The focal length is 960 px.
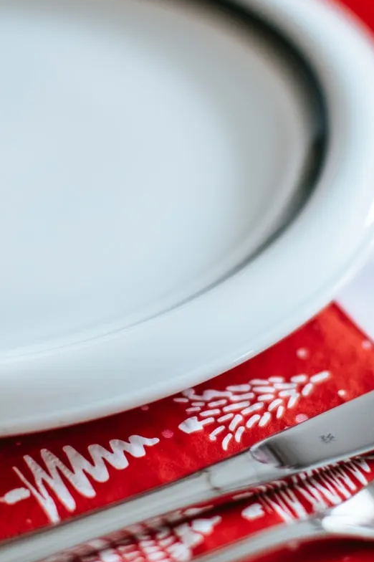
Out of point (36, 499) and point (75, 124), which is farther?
point (75, 124)

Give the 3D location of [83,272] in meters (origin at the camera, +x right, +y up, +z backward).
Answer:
(-0.04, 0.00, -0.40)

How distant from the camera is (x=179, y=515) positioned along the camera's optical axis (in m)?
0.34

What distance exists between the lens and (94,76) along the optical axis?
51 cm

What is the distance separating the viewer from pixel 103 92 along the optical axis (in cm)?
50

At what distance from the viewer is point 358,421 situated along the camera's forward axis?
0.36m

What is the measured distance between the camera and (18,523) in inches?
13.7

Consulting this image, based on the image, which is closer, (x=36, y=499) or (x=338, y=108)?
(x=36, y=499)

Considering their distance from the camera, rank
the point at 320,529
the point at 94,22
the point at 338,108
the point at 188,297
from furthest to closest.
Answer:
the point at 94,22
the point at 338,108
the point at 188,297
the point at 320,529

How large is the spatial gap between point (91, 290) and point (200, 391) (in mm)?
61

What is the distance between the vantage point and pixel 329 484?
0.35 m

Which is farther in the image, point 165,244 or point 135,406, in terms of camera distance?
point 165,244

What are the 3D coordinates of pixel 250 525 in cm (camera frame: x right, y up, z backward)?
(2, -9, -34)

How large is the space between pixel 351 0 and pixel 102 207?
29 centimetres

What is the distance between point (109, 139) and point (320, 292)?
0.15 m

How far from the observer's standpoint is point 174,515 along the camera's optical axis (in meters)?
0.34

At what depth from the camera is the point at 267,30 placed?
51 centimetres

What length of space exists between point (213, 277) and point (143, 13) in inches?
8.8

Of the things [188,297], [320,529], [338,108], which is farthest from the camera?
[338,108]

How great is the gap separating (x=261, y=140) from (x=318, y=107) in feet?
0.11

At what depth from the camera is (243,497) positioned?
1.14 ft

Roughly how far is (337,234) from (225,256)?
0.05m

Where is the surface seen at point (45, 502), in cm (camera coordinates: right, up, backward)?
(-5, -8, -35)
